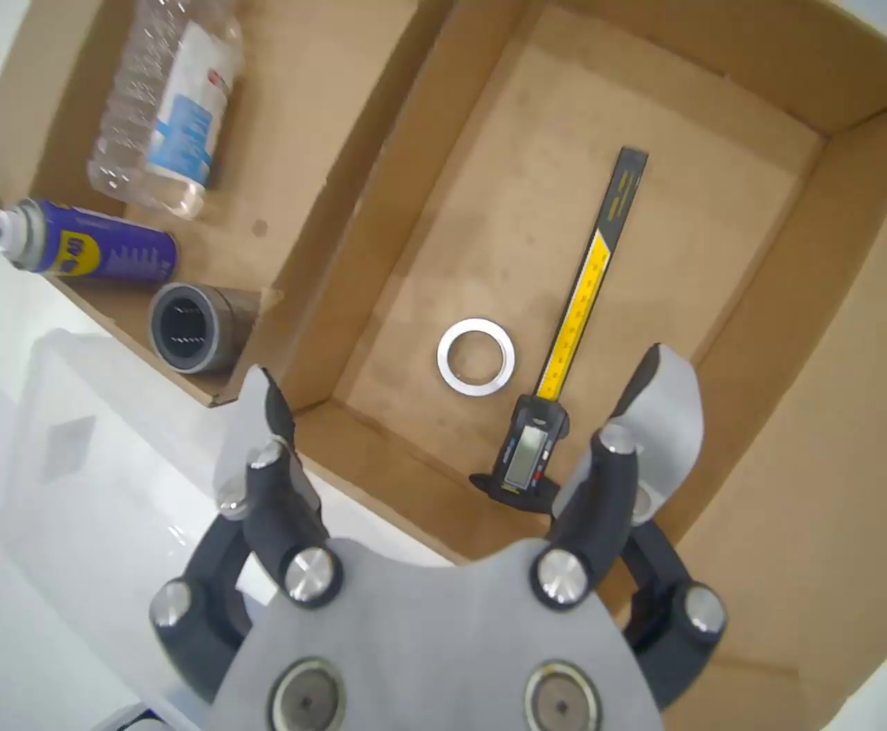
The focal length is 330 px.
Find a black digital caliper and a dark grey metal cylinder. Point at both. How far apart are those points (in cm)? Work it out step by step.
Black digital caliper: pixel (585, 291), depth: about 20.2 cm
Dark grey metal cylinder: pixel (197, 328), depth: about 19.4 cm
Offset in the image plane: about 23.6 cm
Depth offset = 20.2 - 19.4 = 0.8 cm
Distance = sqrt(offset in the image plane^2 + depth offset^2) = sqrt(23.6^2 + 0.8^2) = 23.6 cm
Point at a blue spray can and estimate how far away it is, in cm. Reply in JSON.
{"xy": [104, 252], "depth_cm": 20.1}
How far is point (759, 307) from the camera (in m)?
0.174
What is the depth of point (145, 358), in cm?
19.1
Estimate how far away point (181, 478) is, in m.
0.281
